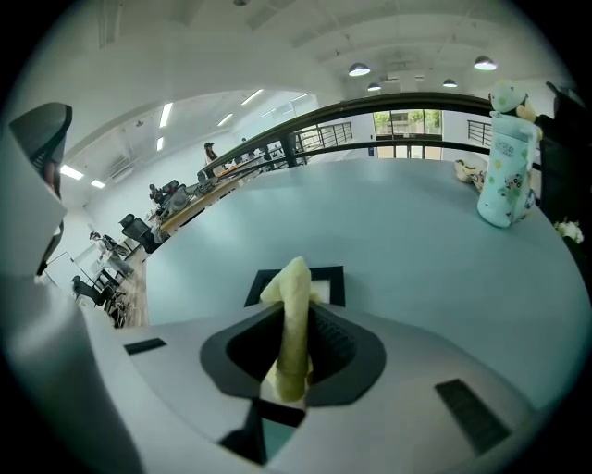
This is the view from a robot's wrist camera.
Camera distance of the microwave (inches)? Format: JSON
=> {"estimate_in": null}
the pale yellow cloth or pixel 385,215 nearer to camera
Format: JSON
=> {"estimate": "pale yellow cloth"}
